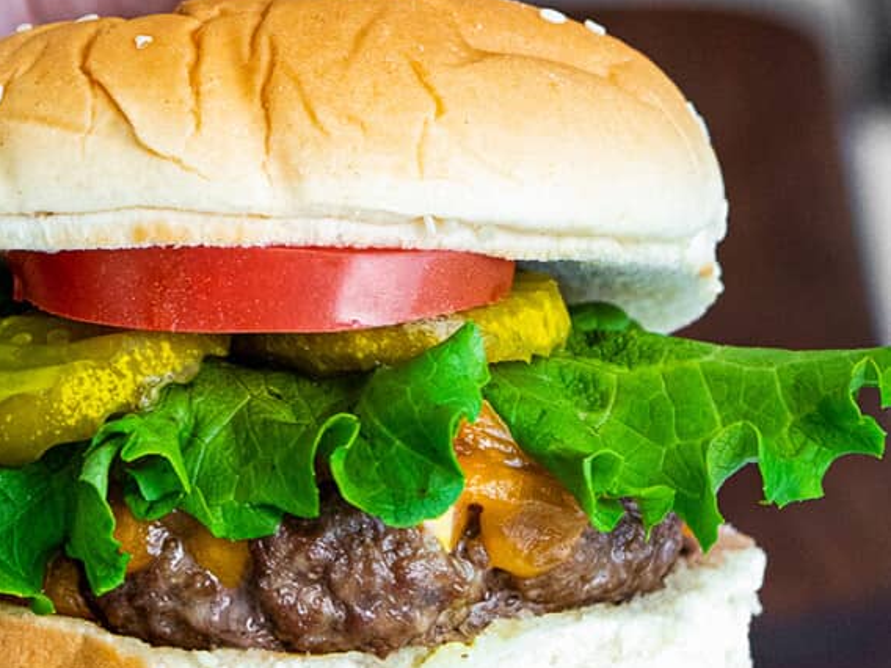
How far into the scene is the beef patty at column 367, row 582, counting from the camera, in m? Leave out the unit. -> 0.363
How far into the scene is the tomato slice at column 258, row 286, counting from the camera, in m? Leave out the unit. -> 0.359
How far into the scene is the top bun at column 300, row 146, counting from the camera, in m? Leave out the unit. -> 0.353
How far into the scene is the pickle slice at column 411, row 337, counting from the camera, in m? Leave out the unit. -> 0.363
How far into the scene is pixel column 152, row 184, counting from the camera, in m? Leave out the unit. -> 0.356
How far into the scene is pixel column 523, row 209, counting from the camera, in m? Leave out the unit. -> 0.355
